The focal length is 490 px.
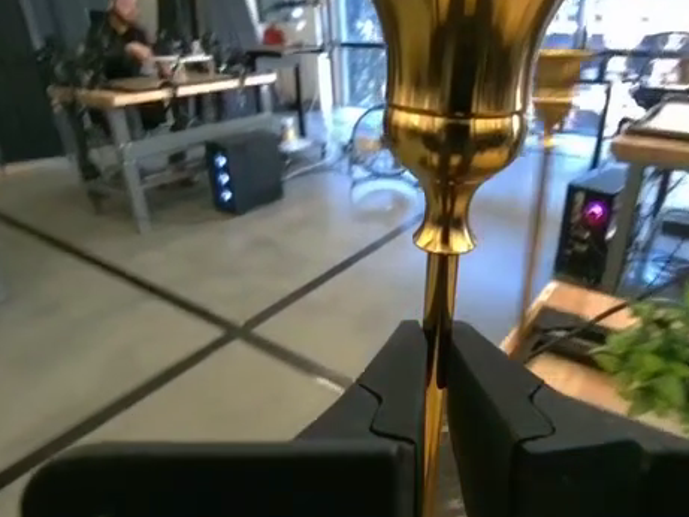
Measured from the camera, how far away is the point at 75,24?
3.740 metres

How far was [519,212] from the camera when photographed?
3162mm

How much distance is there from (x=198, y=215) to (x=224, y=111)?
2.656ft

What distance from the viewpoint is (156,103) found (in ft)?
10.088

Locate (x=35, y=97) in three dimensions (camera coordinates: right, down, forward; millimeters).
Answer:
(-2330, -1218, 3896)

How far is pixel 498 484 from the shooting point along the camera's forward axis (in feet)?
0.207

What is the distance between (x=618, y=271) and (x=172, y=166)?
281.3 centimetres

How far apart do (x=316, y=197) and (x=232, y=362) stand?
189.8 cm

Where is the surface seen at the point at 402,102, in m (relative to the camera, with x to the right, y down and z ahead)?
(0.010, -0.027, 0.084)

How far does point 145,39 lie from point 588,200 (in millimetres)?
2852

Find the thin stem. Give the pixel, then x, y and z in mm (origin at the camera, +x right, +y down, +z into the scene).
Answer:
(432, 310), at (18, 11, 98)

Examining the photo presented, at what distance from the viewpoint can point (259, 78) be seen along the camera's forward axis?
3458 millimetres

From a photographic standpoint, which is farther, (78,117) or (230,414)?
(78,117)

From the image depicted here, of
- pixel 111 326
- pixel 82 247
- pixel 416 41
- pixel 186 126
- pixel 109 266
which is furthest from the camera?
pixel 186 126

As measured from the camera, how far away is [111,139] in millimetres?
3007

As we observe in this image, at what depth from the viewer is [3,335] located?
6.881 feet

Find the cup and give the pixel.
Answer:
(456, 79)

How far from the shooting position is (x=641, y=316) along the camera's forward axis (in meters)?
0.451

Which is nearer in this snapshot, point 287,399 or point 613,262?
point 287,399
